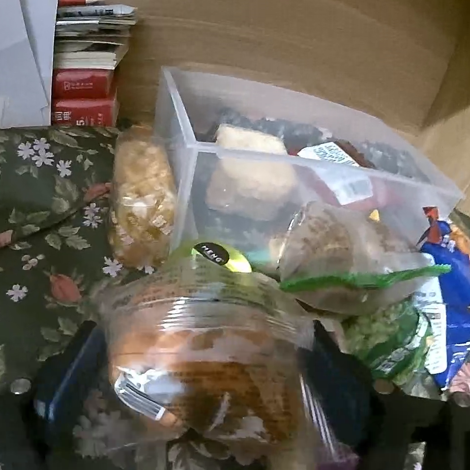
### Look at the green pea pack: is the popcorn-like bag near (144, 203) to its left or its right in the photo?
left

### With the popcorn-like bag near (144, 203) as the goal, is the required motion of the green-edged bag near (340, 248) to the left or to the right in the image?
left

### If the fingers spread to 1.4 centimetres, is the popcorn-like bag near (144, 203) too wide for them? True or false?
true

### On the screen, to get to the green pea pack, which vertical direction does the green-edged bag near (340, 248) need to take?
down

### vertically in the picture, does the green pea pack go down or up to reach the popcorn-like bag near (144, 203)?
up

